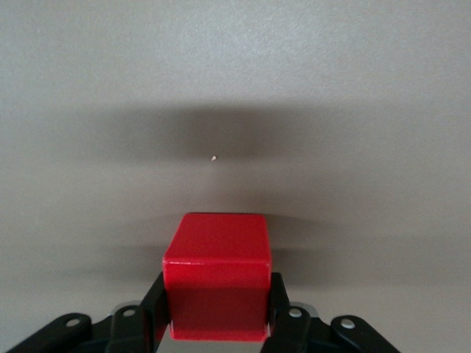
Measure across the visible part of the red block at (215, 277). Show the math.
Actual span ≈ 4.9 cm
Endpoints: (164, 277), (270, 277)
Apparent span = 270 − 164 = 106 px
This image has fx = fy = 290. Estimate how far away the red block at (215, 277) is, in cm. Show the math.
Depth = focal length × actual span / apparent span = 290 × 4.9 / 106 = 13.4 cm
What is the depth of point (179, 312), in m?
0.138
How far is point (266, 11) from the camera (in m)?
0.139
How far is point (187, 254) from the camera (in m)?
0.134
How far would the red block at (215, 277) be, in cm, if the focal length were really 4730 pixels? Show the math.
Depth = focal length × actual span / apparent span = 4730 × 4.9 / 106 = 218.7 cm
